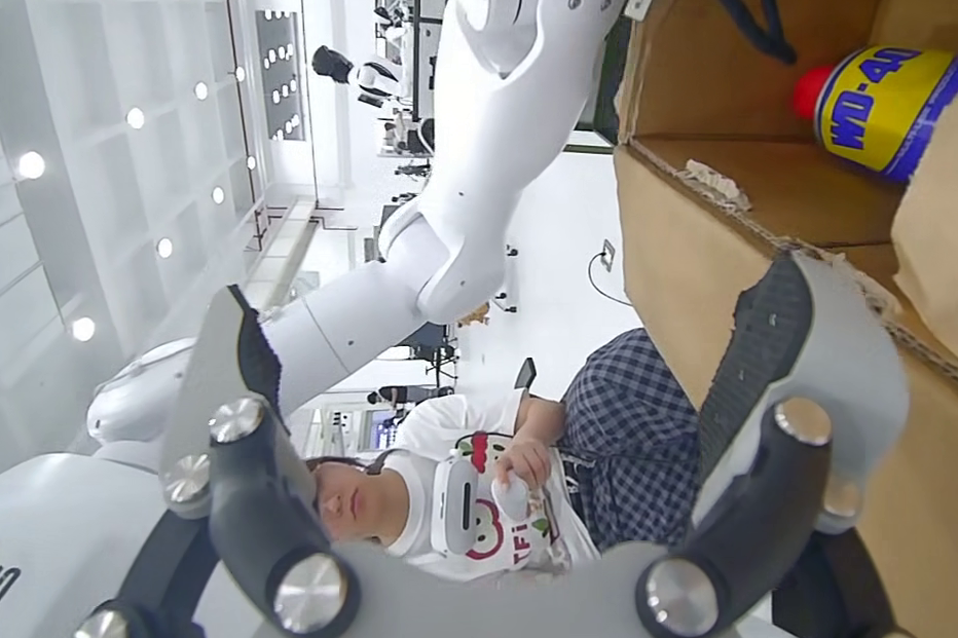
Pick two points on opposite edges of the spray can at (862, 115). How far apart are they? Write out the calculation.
Actual size ≈ 5.8 cm
Edge pixels: (837, 155), (906, 48)
Size in pixels = √((906 − 837)² + (155 − 48)²) = 127 px
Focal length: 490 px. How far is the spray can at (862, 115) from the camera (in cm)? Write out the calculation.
Depth = focal length × actual size ÷ size in pixels = 490 × 5.8 ÷ 127 = 22.4 cm
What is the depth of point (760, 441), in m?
0.072
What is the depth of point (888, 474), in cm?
13.8
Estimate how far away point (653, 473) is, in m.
0.794
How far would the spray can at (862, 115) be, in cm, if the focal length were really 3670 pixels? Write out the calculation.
Depth = focal length × actual size ÷ size in pixels = 3670 × 5.8 ÷ 127 = 167.6 cm
